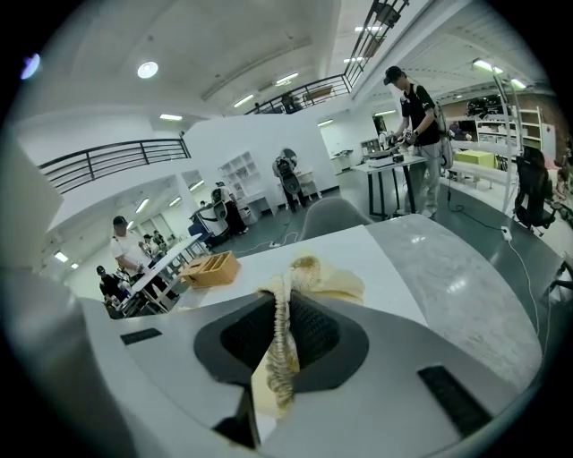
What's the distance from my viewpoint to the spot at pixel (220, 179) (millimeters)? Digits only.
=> 3667
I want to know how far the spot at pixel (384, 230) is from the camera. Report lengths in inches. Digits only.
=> 17.1
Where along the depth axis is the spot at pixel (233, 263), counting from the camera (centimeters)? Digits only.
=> 57.6
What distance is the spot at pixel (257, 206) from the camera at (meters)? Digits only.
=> 4.166
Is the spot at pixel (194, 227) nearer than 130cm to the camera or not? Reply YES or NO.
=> NO
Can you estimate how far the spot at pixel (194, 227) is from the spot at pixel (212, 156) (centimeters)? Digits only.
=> 226.1
